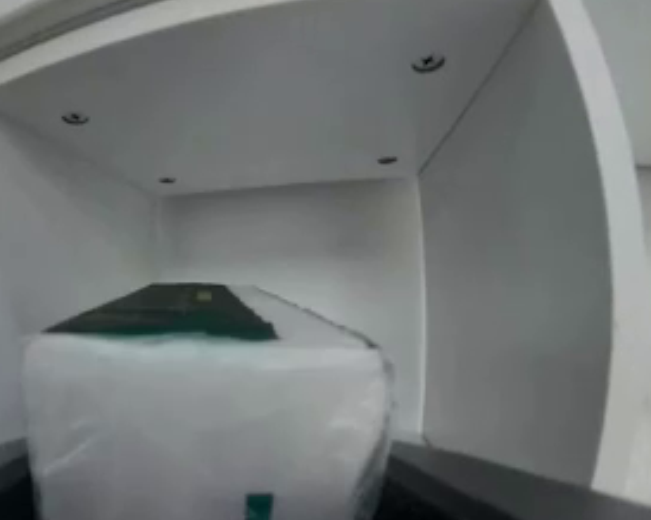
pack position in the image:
x=207, y=433
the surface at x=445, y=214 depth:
10.6 inches
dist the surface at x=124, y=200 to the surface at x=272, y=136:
5.6 inches
